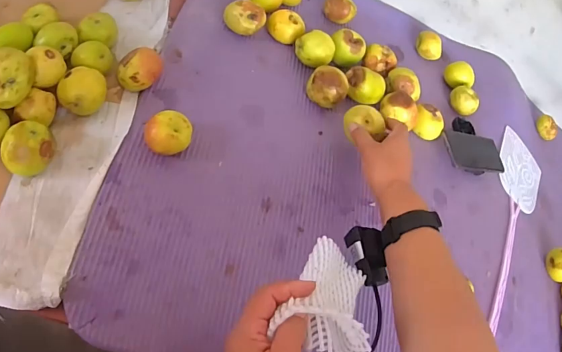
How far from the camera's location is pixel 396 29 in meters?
0.846

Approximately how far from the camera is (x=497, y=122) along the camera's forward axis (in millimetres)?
802

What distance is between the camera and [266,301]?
1.045ft

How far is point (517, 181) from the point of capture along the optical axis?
2.513 feet

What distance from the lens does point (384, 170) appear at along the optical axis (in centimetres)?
47.9

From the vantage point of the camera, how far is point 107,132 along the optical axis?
1.587ft

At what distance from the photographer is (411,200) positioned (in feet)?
1.484

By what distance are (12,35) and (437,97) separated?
0.747 m

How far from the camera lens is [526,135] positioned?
879 mm

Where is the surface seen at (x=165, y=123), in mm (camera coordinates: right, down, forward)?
(-131, -63, 463)

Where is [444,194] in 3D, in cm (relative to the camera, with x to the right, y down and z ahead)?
(27.4, 2.1, 65.1)

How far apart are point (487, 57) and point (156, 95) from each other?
2.753 feet

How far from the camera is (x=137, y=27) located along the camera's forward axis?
1.934 ft

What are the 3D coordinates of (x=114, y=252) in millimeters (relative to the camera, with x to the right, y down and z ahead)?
(-177, 78, 407)
